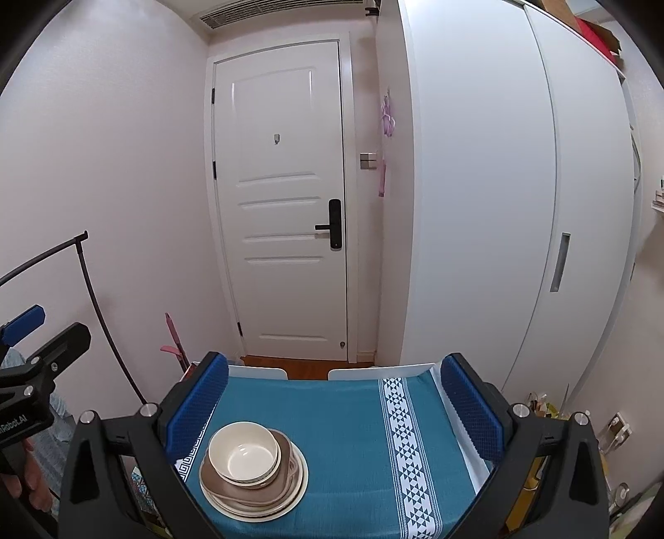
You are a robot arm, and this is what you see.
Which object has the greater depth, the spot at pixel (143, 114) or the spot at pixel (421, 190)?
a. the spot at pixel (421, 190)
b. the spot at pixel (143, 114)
b
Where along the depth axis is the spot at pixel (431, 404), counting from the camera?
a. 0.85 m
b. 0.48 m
b
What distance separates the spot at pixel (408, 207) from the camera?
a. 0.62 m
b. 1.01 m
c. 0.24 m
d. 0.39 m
a
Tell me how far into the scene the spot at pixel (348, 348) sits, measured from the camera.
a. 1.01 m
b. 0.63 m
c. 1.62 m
c
